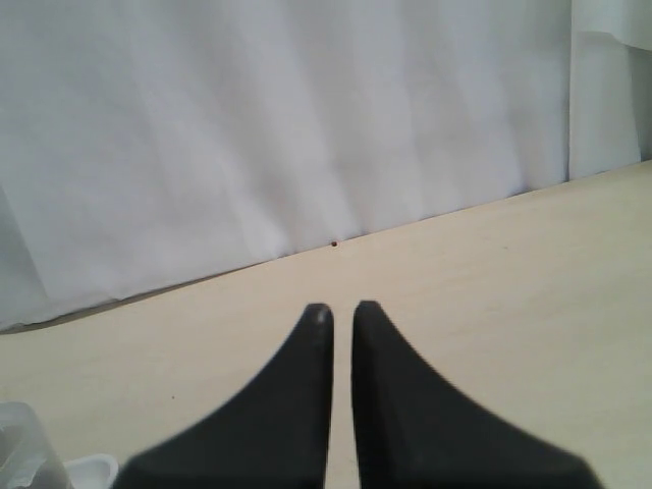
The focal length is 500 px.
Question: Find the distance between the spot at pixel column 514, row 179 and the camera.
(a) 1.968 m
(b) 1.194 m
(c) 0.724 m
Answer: (c) 0.724 m

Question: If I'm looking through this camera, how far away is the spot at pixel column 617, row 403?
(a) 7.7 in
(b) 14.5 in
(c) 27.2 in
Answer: (b) 14.5 in

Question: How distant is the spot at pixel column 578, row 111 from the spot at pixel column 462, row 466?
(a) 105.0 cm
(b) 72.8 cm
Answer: (b) 72.8 cm

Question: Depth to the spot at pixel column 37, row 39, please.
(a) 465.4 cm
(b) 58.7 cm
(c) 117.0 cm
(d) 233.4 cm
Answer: (b) 58.7 cm

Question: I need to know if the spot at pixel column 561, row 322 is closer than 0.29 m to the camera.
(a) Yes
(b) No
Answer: (b) No

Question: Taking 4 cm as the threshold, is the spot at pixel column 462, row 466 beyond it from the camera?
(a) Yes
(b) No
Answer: (a) Yes

